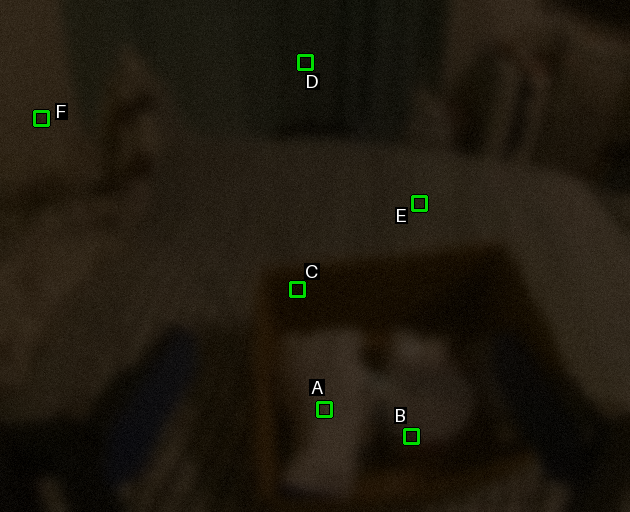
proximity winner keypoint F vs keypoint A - keypoint A
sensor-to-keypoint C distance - 31.9 cm
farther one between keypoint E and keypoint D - keypoint D
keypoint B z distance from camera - 23.4 cm
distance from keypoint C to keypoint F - 56.9 cm
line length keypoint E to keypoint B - 34.5 cm
